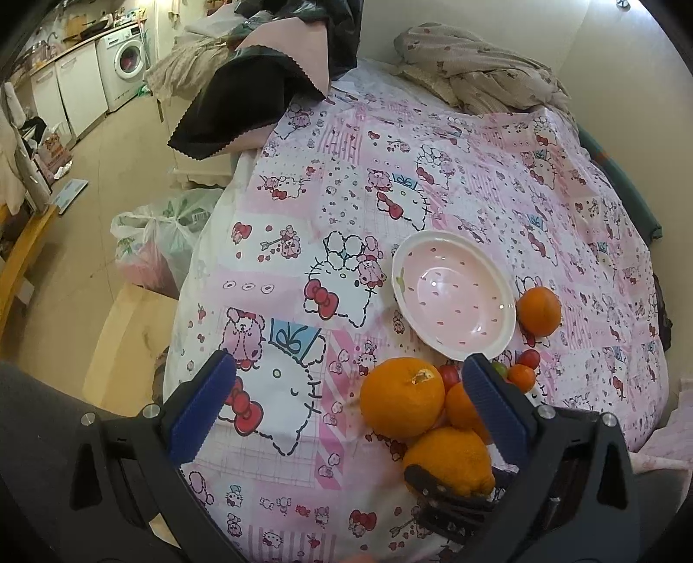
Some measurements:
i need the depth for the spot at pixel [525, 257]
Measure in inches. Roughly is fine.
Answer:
17 inches from the camera.
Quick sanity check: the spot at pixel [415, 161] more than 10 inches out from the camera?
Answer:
yes
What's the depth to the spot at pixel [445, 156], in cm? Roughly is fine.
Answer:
Its depth is about 55 centimetres.
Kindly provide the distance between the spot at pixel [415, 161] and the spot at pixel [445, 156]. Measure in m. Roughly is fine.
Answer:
0.10 metres or so.
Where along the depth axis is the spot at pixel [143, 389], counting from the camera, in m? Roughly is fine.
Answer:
I'd say 0.45 metres.
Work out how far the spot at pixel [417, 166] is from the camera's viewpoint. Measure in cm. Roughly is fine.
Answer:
That's 51 centimetres.
